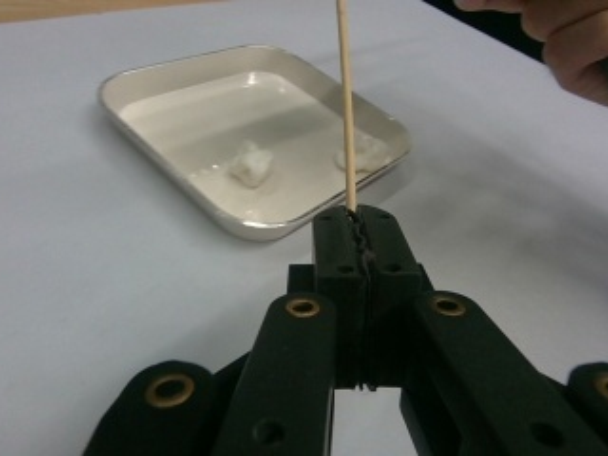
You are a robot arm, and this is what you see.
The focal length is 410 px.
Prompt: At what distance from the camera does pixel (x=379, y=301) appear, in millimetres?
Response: 78 millimetres

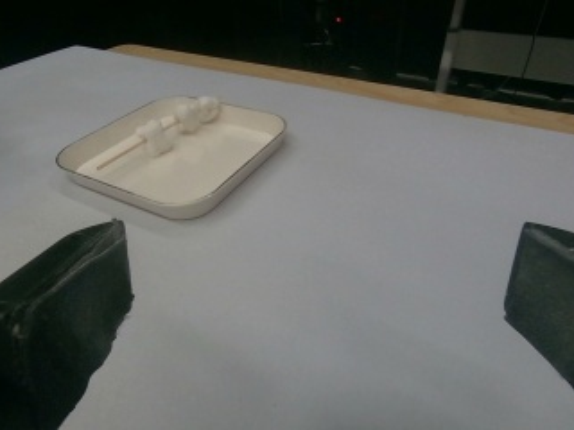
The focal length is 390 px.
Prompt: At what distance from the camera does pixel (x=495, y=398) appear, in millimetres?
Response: 167 millimetres

